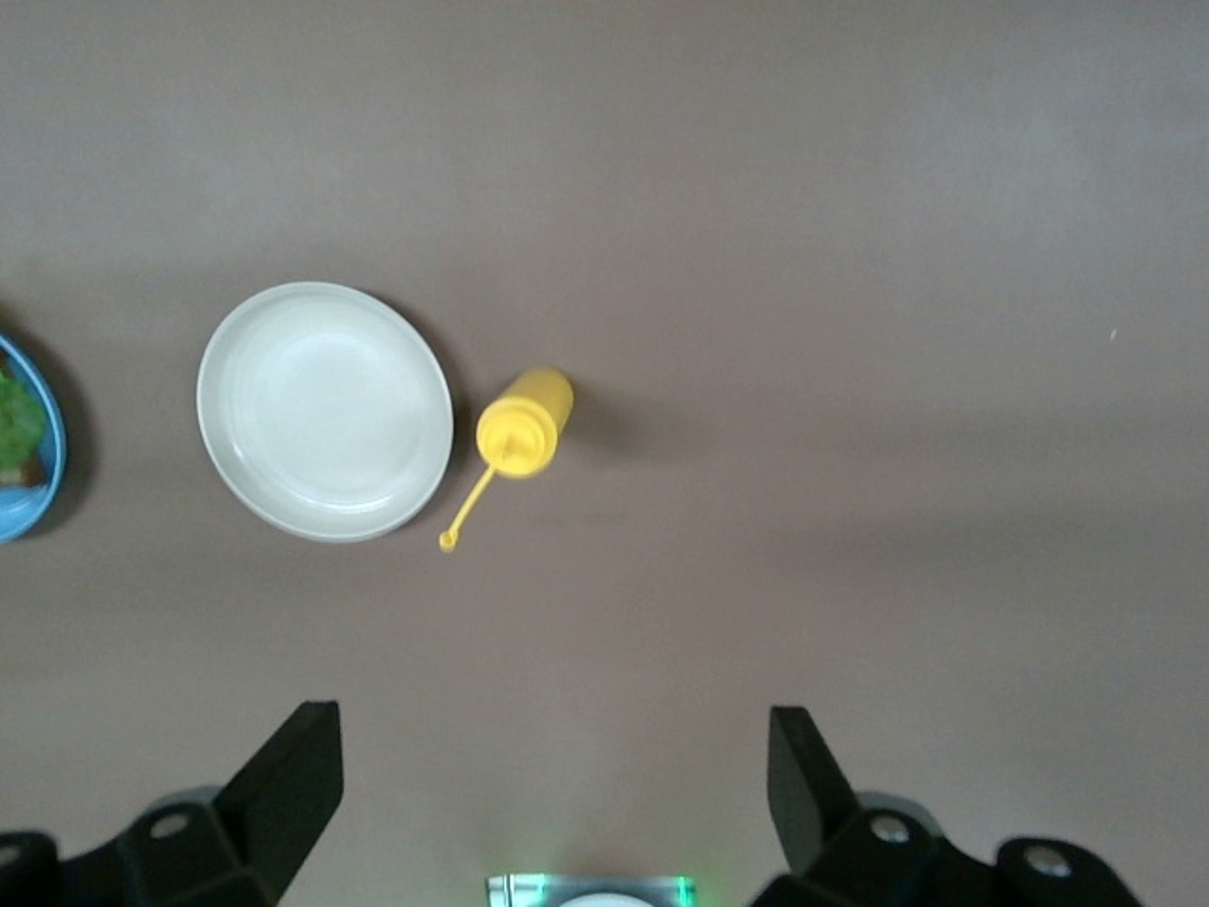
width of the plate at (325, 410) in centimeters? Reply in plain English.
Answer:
About 19.5cm across.
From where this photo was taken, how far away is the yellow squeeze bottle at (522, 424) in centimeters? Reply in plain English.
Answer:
Approximately 42.1cm.
